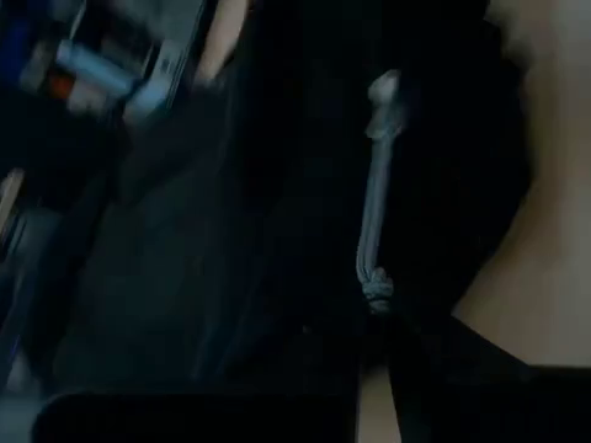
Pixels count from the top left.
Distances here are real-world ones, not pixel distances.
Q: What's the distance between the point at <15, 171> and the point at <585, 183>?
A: Best guess: 3.28 meters.
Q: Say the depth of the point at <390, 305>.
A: That's 0.08 meters.
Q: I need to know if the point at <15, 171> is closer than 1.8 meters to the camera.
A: No
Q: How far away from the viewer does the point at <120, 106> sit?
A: It's roughly 3.42 meters from the lens.
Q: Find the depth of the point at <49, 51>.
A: I'd estimate 3.16 meters.
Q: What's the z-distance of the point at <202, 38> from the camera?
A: Estimated at 0.63 meters.
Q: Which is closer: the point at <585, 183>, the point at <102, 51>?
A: I'd say the point at <585, 183>.
